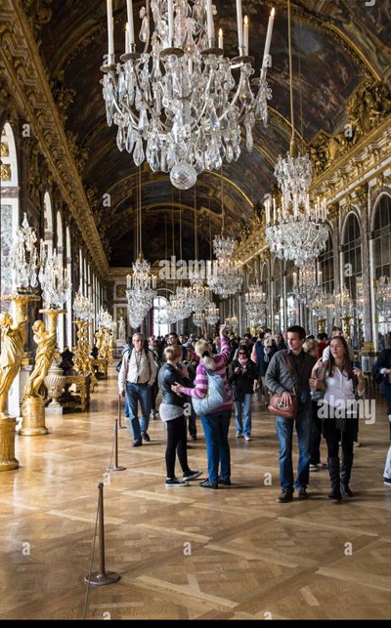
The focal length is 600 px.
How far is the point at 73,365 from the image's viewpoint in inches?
547

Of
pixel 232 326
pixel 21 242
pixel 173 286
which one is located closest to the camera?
pixel 21 242

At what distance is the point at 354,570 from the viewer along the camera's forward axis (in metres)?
3.61

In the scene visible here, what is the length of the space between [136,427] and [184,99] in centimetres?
443

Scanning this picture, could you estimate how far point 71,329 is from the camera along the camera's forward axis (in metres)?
19.3

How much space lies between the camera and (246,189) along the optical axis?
28.6 meters

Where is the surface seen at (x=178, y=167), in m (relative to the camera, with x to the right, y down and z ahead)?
(-0.17, -1.49, 6.09)

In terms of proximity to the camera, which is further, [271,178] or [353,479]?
[271,178]

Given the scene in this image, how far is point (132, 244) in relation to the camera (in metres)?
44.3

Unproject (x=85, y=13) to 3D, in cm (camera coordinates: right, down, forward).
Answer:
(-245, -670, 1317)

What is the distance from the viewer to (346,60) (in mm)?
15898

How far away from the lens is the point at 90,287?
3039 centimetres

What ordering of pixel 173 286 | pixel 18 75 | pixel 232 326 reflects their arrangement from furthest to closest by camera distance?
pixel 173 286 > pixel 232 326 > pixel 18 75

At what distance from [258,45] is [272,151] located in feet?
19.2

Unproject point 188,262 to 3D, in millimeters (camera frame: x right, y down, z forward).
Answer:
(-540, -3816, 44181)

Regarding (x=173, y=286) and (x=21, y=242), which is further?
(x=173, y=286)

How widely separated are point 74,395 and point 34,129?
5.69 metres

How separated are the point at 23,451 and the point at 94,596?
15.7 feet

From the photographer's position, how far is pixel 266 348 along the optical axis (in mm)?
11740

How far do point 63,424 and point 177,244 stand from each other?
35.1 metres

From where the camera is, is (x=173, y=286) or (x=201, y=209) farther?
(x=173, y=286)

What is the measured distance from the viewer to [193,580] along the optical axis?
137 inches

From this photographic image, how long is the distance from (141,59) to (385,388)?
3.94 meters
